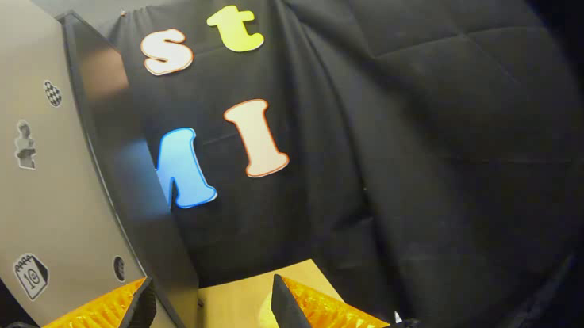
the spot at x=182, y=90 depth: 839 millimeters
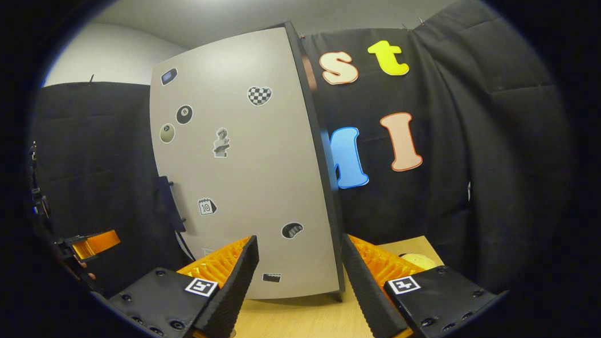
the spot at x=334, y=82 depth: 803 millimeters
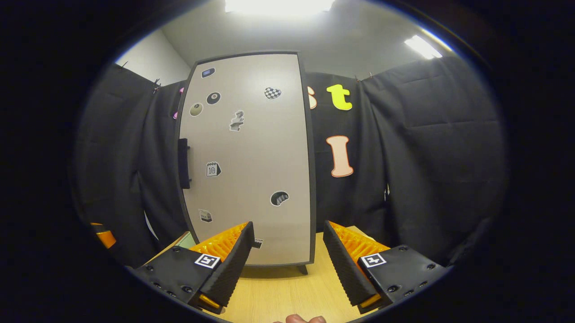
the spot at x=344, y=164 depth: 975 millimeters
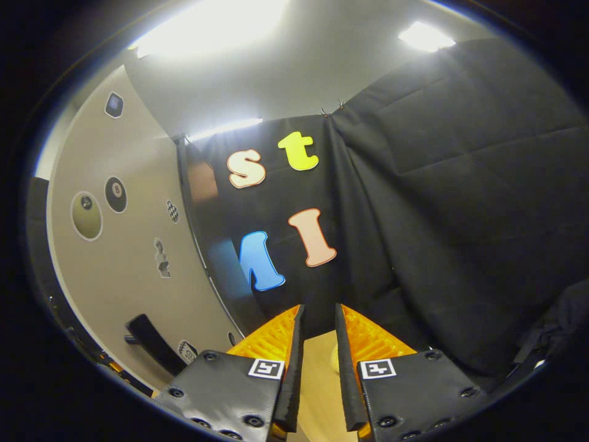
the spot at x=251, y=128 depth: 1041 millimeters
